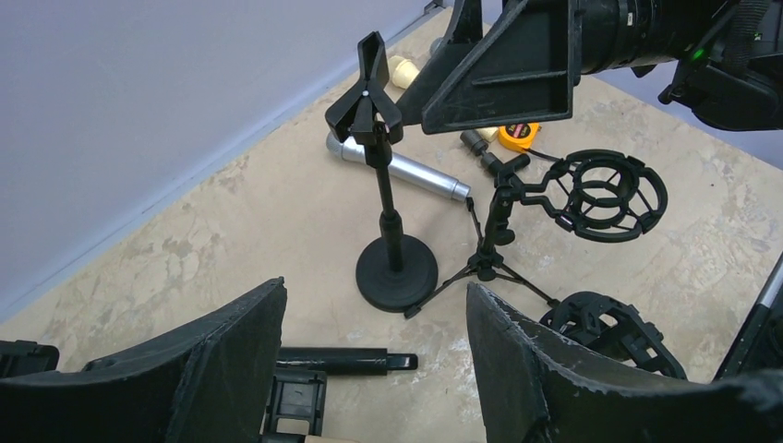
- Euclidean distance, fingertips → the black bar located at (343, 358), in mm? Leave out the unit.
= 338
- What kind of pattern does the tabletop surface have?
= Mottled beige, like stone.
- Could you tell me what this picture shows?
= Black stands and holders, a silver tube, a tape measure and other items sit on a mottled beige surface beside a pale wall, with black gripper parts in the foreground.
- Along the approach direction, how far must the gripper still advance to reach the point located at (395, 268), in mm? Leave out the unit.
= 217
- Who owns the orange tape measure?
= Can't tell from the photo.
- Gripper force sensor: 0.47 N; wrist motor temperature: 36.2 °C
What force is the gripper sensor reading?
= The gripper force sensor reads 0.47 N.
